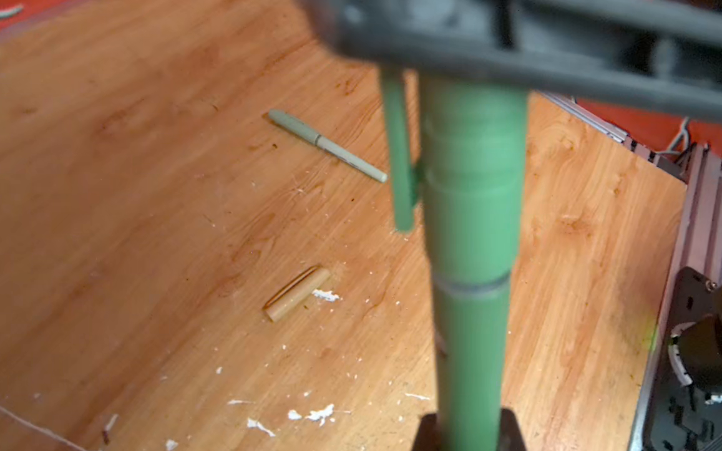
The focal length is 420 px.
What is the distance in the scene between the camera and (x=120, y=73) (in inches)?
19.55

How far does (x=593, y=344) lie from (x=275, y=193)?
342 mm

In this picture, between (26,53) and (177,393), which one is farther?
(26,53)

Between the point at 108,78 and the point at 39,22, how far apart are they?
0.11 m

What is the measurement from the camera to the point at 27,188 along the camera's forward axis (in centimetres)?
42.8

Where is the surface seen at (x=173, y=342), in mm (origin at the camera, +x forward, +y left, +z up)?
(372, 137, -83)

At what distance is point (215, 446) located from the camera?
1.112 feet

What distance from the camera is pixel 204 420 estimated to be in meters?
0.35

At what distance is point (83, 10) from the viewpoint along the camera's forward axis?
53.6cm

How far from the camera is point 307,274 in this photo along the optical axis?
0.40 meters

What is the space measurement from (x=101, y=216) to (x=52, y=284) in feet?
0.20

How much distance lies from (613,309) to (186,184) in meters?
0.44

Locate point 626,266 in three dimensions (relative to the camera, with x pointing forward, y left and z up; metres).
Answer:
(0.419, -0.295, -0.044)

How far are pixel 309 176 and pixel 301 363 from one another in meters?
0.17

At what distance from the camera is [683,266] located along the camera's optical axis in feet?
1.38

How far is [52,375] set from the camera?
1.180 feet

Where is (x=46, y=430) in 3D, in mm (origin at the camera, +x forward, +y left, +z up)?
(344, 201, -125)

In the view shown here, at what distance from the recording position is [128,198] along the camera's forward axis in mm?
429

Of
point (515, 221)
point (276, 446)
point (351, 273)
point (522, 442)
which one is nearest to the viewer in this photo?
point (515, 221)

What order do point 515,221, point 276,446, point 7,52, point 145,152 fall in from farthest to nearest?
point 7,52, point 145,152, point 276,446, point 515,221

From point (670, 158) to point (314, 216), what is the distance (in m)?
0.53

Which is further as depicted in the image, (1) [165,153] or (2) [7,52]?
(2) [7,52]
